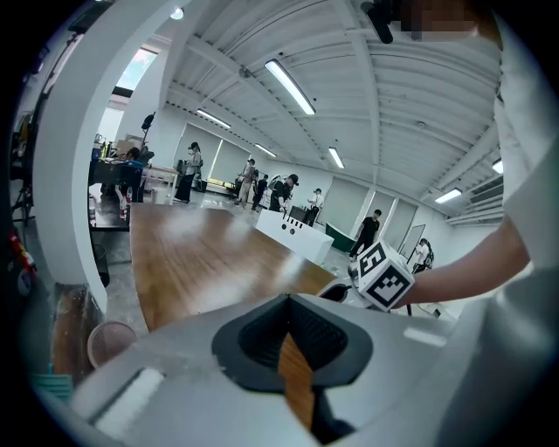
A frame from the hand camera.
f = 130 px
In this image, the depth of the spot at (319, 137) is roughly 3.12 m.
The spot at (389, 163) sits 2.67 m from the camera.
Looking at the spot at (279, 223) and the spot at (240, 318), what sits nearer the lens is the spot at (240, 318).
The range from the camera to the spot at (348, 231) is 4.31 m.
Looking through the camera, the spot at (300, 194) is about 4.91 m away.
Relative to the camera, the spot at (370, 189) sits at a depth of 3.90 m.
